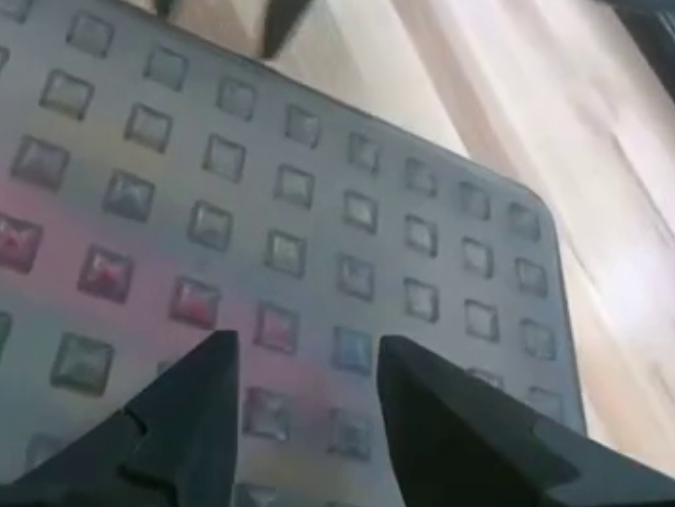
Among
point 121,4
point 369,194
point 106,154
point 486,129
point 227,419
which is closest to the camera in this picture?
point 227,419

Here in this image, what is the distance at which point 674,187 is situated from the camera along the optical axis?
1.165 ft

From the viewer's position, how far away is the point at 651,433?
24.8 centimetres

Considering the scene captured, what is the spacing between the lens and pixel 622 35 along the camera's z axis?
1.351 ft

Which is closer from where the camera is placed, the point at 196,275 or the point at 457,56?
the point at 196,275

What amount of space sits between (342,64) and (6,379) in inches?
6.95

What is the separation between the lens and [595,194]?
0.305m

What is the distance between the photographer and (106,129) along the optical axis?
0.157m

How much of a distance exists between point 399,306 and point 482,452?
0.119m

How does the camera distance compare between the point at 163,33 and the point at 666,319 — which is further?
the point at 666,319

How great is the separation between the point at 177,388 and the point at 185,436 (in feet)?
0.046

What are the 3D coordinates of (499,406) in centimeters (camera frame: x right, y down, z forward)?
(1.9, 1.9, 8.0)

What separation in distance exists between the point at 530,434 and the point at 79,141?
12.7cm

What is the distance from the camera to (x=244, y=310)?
0.530 ft

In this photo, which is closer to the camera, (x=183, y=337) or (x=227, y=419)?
(x=227, y=419)

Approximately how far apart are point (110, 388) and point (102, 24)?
10.3 centimetres

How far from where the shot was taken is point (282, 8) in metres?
0.188

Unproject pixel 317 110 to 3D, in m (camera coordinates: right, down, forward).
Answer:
(-0.007, -0.047, 0.208)

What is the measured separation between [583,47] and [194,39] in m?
0.265

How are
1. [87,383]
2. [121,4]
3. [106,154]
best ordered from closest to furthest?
[87,383] → [106,154] → [121,4]

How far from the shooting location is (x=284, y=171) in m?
0.190

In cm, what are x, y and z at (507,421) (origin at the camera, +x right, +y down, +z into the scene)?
(1.9, 1.9, 7.5)

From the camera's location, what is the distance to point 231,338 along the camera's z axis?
0.331ft
